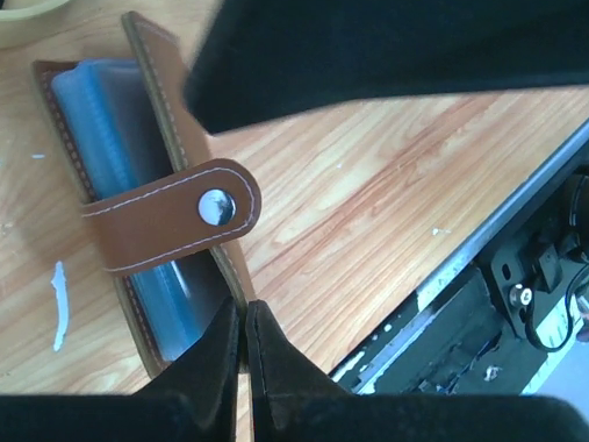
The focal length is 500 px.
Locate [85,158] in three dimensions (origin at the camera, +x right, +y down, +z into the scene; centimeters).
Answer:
(-5.7, -1.7, 13.4)

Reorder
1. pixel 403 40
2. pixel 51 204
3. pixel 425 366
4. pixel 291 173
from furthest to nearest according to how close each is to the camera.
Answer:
pixel 425 366 → pixel 291 173 → pixel 51 204 → pixel 403 40

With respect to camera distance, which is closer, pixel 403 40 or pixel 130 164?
pixel 403 40

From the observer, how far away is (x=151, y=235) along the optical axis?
0.413 ft

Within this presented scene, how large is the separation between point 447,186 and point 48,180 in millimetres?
213

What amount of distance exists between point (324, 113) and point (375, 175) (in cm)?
4.4

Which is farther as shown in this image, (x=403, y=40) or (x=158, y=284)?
(x=158, y=284)

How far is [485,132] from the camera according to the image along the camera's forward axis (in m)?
0.311

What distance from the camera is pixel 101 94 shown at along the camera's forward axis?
0.431ft

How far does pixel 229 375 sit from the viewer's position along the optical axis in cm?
8.9

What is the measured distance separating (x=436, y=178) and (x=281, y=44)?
22.9 centimetres

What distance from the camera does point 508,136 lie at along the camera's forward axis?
1.062ft

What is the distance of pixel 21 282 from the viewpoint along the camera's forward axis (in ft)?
0.573

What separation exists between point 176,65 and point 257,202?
0.052 meters

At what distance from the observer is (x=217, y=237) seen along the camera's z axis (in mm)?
126

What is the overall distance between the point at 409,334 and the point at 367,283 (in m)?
0.046

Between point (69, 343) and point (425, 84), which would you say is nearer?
point (425, 84)

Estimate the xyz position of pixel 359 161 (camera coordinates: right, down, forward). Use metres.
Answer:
(0.032, -0.030, 0.259)

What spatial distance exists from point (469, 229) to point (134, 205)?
0.233m

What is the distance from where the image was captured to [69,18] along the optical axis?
18.1cm

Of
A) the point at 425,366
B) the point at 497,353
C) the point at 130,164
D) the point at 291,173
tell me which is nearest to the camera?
the point at 130,164

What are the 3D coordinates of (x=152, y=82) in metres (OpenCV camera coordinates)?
(-0.035, -0.034, 0.123)

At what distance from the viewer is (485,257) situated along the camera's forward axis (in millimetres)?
313
